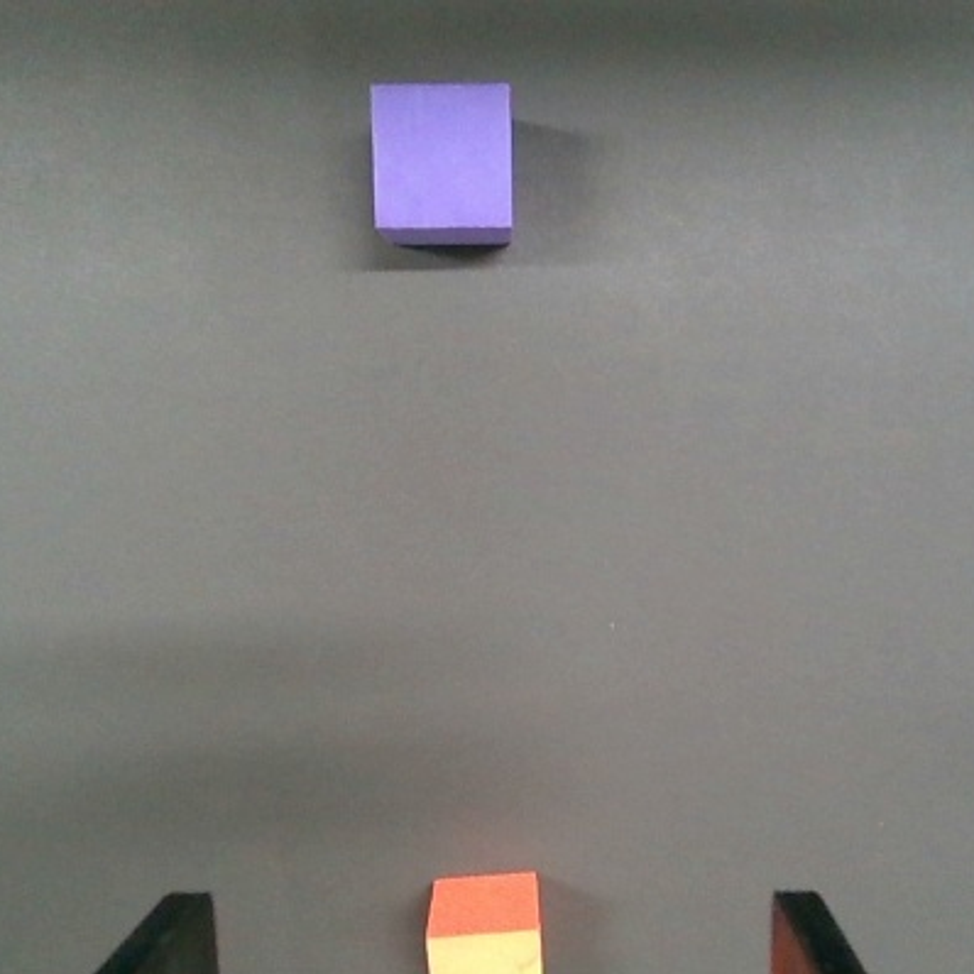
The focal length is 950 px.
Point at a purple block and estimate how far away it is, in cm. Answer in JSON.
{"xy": [444, 162], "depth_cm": 42.0}
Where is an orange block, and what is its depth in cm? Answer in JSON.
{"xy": [488, 955], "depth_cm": 51.0}
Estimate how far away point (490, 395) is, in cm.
49.9
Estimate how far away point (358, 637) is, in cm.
52.5
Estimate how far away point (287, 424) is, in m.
0.498
